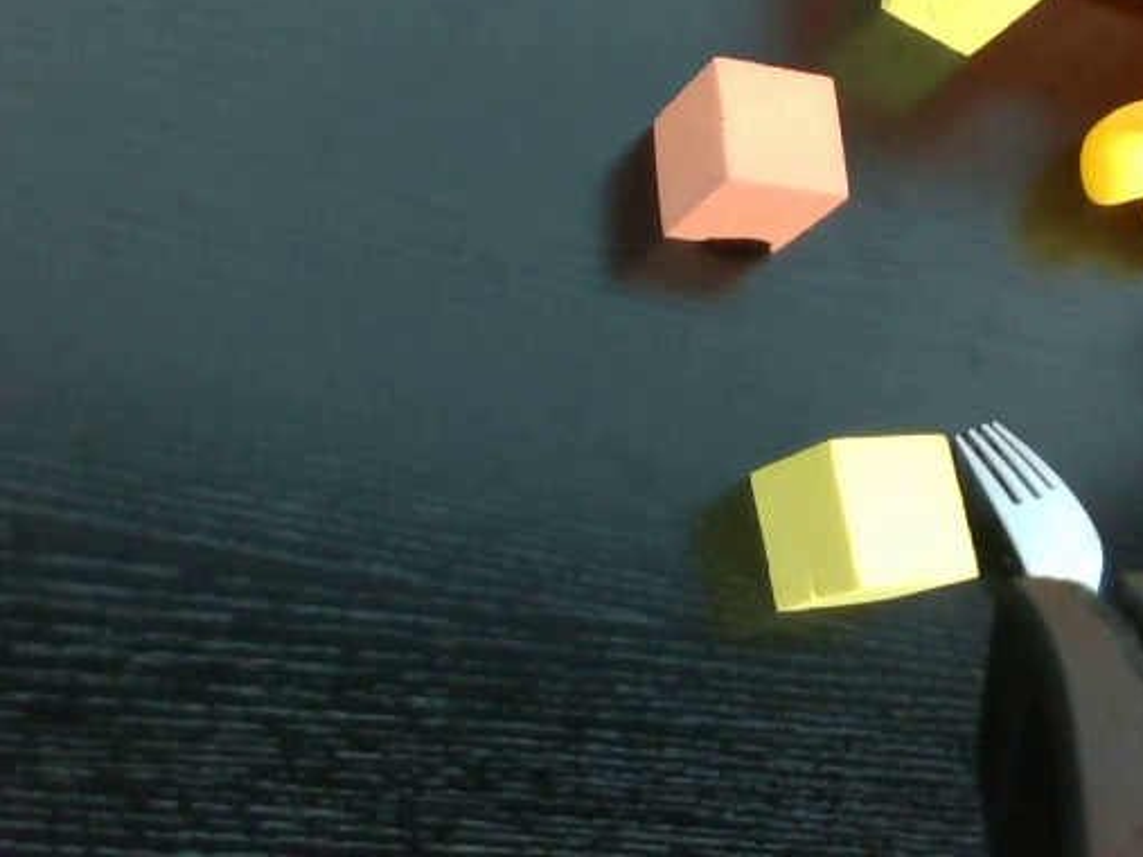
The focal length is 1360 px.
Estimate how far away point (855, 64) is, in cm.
42.7
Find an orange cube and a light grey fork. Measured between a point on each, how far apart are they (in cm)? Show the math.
Orange cube: at (747, 140), depth ≈ 34.6 cm
Light grey fork: at (1053, 535), depth ≈ 37.4 cm
Offset across the image ≈ 13.6 cm
Depth offset = 37.4 − 34.6 = 2.8 cm
Distance = √(offset across the image² + depth offset²) = √(13.6² + 2.8²) = 13.9 cm
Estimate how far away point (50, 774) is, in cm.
26.7
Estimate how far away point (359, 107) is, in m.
0.348
